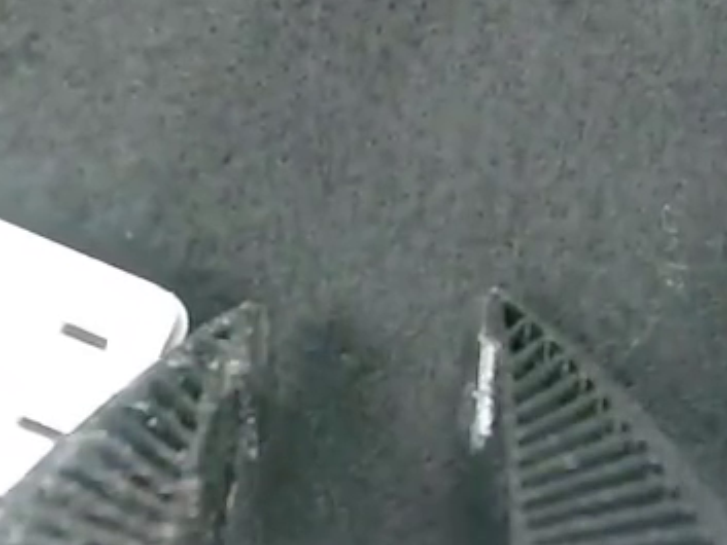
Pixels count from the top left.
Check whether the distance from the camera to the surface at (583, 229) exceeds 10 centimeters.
Yes
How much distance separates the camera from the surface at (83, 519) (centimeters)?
Approx. 9.0 centimeters
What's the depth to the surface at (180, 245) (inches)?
Approx. 5.4 inches
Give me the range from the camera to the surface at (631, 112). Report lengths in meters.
Approx. 0.150 meters
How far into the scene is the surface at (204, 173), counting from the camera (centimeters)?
Approx. 13.8 centimeters
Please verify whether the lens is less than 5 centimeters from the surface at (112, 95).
No
